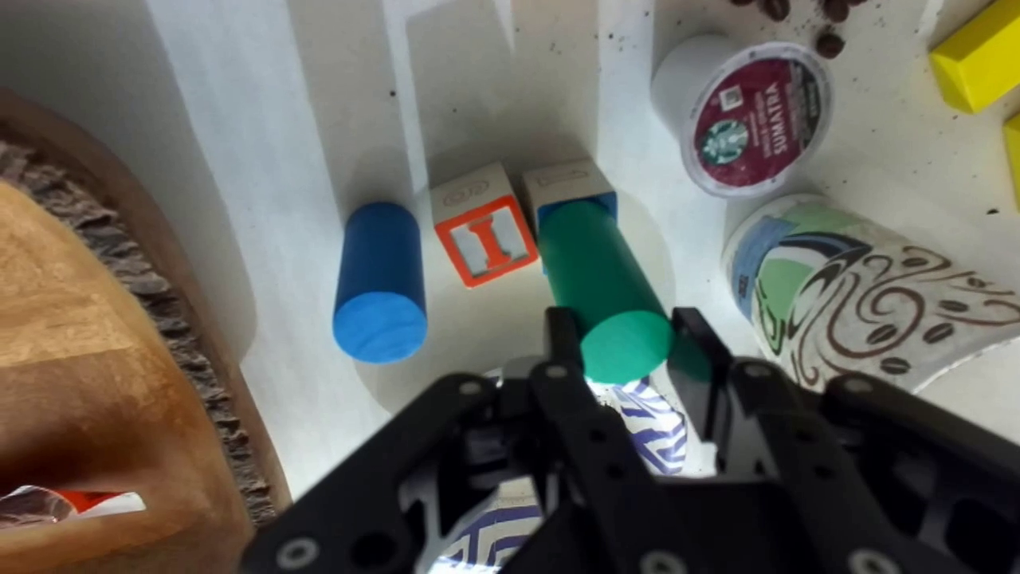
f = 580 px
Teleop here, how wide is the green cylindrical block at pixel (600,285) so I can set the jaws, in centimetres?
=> 2.4 cm.
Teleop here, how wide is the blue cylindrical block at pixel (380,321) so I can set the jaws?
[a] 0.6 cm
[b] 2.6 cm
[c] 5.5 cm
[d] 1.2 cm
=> b
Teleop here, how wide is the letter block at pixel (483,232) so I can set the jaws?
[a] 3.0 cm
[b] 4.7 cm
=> a
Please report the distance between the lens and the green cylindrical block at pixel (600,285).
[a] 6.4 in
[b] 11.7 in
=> a
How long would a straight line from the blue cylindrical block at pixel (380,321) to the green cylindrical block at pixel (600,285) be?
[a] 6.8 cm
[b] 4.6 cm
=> a
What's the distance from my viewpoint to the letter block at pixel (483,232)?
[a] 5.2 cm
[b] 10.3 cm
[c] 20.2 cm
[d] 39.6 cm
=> c
